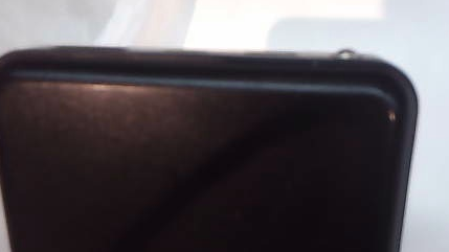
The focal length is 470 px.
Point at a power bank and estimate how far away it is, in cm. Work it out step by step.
Location: (202, 206)
Endpoints: (8, 230), (400, 236)
Size in the image = sqrt((400 - 8)**2 + (236 - 230)**2) = 392 px
True size ~ 6.6 cm
Distance from the camera = focal length * true size / size in the image = 470 * 6.6 / 392 = 7.9 cm
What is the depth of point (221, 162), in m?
0.074
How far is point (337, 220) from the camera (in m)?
0.075
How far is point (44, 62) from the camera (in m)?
0.074
